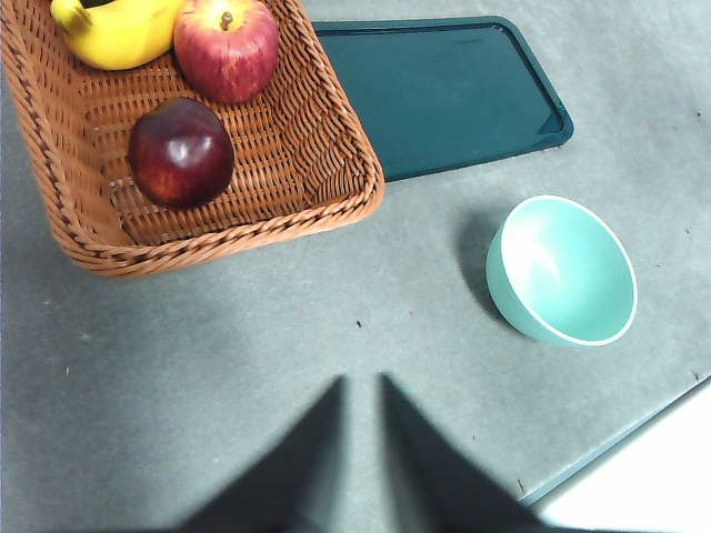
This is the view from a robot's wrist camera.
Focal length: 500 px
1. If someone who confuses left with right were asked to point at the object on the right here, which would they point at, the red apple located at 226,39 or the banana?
the banana
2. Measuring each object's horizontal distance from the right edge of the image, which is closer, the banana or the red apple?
the red apple
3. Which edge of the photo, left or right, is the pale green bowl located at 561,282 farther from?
left
